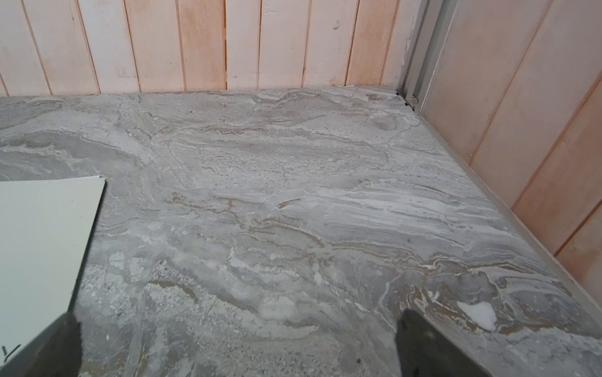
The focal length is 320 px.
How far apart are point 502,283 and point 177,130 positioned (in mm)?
323

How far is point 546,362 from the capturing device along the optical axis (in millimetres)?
230

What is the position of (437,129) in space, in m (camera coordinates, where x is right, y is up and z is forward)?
(0.185, 0.081, 0.492)

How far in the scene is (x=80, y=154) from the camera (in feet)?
0.999

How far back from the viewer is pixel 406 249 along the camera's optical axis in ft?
0.900

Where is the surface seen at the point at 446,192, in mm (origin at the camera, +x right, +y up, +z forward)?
(128, 0, 328)

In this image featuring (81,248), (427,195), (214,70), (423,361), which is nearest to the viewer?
(423,361)

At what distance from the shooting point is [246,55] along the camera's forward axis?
455mm

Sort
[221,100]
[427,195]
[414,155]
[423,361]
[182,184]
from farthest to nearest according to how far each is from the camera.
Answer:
[221,100]
[414,155]
[427,195]
[182,184]
[423,361]

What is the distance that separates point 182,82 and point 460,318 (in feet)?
1.386

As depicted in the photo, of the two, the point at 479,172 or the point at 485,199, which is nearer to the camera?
the point at 485,199

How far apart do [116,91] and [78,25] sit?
0.101m

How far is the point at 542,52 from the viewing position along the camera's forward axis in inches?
13.82

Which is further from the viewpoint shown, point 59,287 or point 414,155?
point 414,155

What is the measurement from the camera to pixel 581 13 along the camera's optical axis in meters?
0.317

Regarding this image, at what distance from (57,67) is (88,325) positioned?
1.301ft

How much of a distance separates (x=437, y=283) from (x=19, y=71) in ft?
1.885

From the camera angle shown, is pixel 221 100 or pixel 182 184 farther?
pixel 221 100

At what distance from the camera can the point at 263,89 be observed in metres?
0.448

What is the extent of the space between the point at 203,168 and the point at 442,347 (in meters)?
0.266

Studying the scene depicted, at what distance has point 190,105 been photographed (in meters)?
0.397

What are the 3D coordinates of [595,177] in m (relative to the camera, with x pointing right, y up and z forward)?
(0.236, 0.013, 0.321)

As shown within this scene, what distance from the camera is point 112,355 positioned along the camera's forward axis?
185 millimetres
